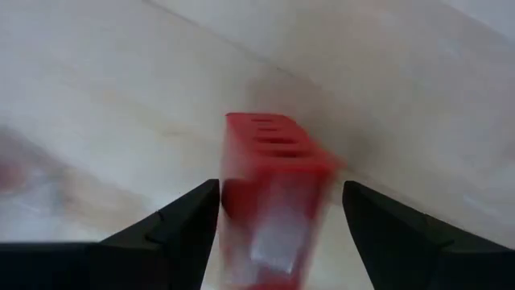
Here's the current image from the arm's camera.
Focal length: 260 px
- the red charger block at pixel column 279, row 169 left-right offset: 0.004 m left.
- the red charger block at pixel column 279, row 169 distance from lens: 0.073 m.
